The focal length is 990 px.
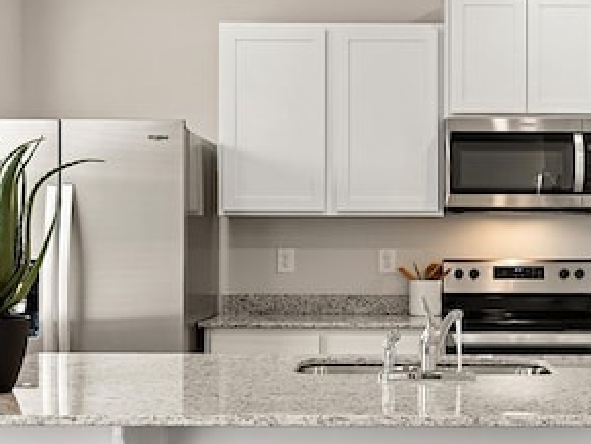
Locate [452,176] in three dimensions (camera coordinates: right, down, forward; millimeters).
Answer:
(710, -204, 4432)

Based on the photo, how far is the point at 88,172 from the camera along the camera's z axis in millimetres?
4182

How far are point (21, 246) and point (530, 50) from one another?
2.72 m

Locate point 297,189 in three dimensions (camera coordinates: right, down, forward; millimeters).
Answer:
(13, -148, 4550)

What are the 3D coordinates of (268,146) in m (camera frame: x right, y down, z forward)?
(-0.12, -0.34, 4.56)

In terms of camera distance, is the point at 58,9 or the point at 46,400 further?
the point at 58,9

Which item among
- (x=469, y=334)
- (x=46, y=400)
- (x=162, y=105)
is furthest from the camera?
(x=162, y=105)

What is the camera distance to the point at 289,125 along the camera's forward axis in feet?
14.9

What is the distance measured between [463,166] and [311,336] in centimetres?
102

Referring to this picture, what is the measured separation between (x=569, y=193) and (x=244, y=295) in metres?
1.67

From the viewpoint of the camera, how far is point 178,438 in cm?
232

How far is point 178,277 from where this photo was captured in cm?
416

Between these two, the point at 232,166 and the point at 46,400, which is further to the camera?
the point at 232,166

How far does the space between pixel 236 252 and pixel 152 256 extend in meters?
0.86

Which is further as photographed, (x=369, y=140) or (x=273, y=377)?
(x=369, y=140)

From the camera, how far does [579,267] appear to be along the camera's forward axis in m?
4.65

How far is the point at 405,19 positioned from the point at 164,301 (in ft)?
6.05

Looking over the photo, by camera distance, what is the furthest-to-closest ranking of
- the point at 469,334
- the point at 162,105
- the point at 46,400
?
the point at 162,105
the point at 469,334
the point at 46,400

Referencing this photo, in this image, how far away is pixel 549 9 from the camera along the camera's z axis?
442 cm

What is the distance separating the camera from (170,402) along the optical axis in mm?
2142

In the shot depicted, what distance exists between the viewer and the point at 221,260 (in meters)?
4.98

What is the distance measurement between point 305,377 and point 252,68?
7.82 feet

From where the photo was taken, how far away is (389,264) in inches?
192
